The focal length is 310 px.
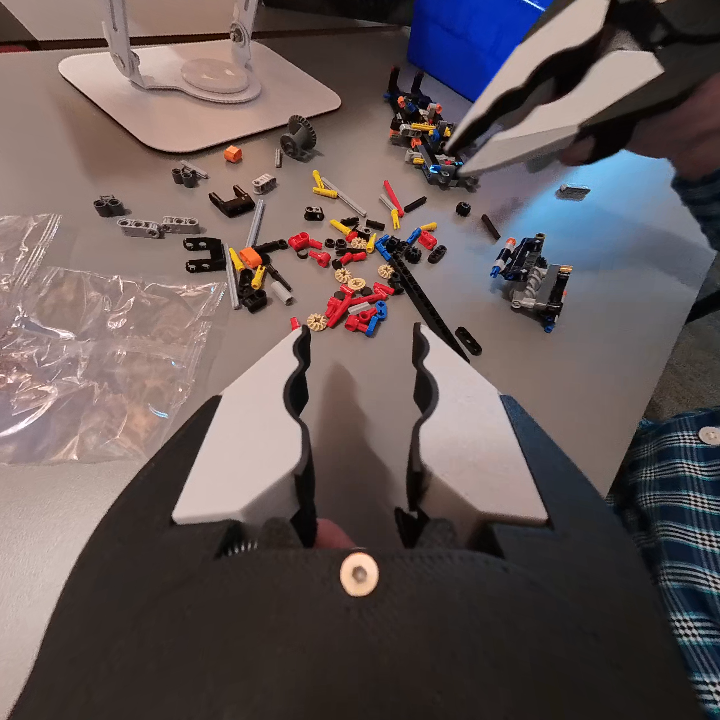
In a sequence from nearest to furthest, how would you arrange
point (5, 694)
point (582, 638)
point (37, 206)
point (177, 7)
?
point (582, 638)
point (5, 694)
point (37, 206)
point (177, 7)

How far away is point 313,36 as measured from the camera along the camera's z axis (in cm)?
43.8

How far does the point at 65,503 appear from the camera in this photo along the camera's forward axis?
0.433 ft

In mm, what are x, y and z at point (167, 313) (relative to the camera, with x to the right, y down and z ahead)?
(-112, -27, 181)

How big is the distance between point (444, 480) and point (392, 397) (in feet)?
0.395

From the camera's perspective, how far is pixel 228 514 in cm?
6.2

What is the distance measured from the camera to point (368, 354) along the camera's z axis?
0.654 feet

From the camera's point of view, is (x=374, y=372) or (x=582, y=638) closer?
(x=582, y=638)

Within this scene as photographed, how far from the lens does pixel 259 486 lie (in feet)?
0.219

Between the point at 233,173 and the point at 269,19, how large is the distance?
368 mm

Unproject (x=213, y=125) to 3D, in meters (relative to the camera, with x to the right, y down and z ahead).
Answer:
(-0.132, -0.212, 0.280)

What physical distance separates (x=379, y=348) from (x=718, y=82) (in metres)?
0.242

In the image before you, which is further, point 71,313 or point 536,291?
point 536,291

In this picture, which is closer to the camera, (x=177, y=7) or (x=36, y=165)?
(x=36, y=165)

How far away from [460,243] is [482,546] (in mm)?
264

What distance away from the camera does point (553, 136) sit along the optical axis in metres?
0.177

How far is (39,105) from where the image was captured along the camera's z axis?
251 mm

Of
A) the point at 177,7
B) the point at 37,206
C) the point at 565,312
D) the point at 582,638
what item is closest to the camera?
the point at 582,638

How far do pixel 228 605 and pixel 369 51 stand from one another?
63.3 centimetres

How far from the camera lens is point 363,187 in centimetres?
28.7

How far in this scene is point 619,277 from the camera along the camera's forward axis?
299 mm

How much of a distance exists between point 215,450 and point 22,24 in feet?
1.672

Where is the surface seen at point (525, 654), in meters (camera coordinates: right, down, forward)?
(0.022, 0.039, 0.041)
